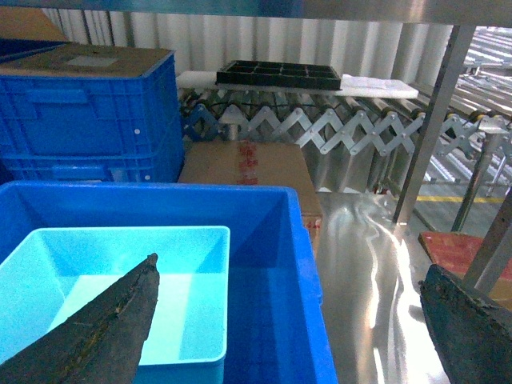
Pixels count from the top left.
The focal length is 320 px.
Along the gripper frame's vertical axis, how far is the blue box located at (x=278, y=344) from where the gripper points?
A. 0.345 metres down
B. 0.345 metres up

A.

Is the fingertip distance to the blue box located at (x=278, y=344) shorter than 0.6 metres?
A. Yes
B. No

A.

